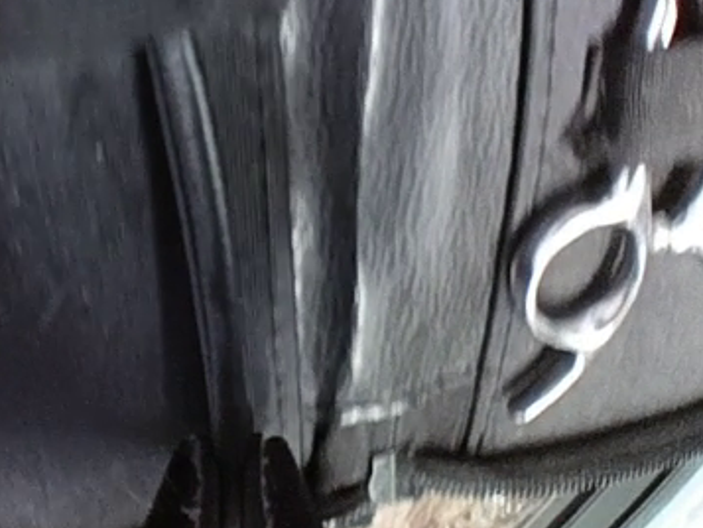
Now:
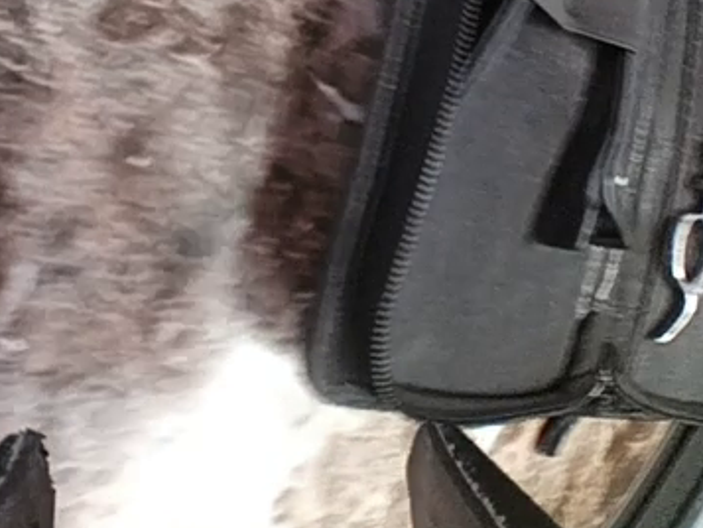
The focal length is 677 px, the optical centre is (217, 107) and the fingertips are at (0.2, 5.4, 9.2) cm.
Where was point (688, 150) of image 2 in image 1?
[569, 64]
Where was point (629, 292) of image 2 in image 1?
[424, 361]
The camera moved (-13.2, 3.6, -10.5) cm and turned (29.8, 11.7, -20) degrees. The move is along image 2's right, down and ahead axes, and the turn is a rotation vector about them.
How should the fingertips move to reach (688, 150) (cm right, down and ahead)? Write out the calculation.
Same point in image 1: (569, 64)
Lens distortion: noticeable, but triangulation still works here
Corrected for the turn = (569, 64) rotated by (-29.8, -11.7, 20) degrees = (375, 536)
Parallax in y = 536 - 150 = 386 px
Pixels from centre = 536 - 107 = 429 px
Depth = (focal length * move down - pixels from centre * move ahead) / parallax = (677 * 3.6 - 429 * (-10.5)) / 386 = (2437.2 - (-4504.5)) / 386 = 6941.7 / 386 = 18.0 cm
Right of the camera ~ 15.1 cm
Down from the camera ~ 1.4 cm
From the fingertips = (right, down, depth) - fingertips = (15.1, 1.4, 18.0) - (0.2, 5.4, 9.2) = (14.9, -4.0, 8.8) cm
If I closed now, would that point be between the fingertips? no
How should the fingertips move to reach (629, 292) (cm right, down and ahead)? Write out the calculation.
Same point in image 1: (424, 361)
Lens distortion: noticeable, but triangulation still works here
Corrected for the turn = (424, 361) rotated by (-29.8, -11.7, 20) degrees = (120, 963)
Parallax in y = 963 - 292 = 671 px
Pixels from centre = 963 - 107 = 856 px
Depth = (focal length * move down - pixels from centre * move ahead) / parallax = (677 * 3.6 - 856 * (-10.5)) / 671 = (2437.2 - (-8988)) / 671 = 11425.2 / 671 = 17.0 cm
Right of the camera ~ 12.2 cm
Down from the camera ~ 5.5 cm
From the fingertips = (right, down, depth) - fingertips = (12.2, 5.5, 17.0) - (0.2, 5.4, 9.2) = (12.0, 0.1, 7.8) cm
If I closed now, would that point be between the fingertips? no
